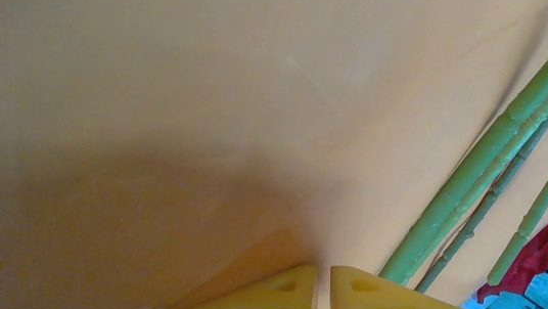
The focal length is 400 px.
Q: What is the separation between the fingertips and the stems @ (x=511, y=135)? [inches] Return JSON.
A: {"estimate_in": 2.9}
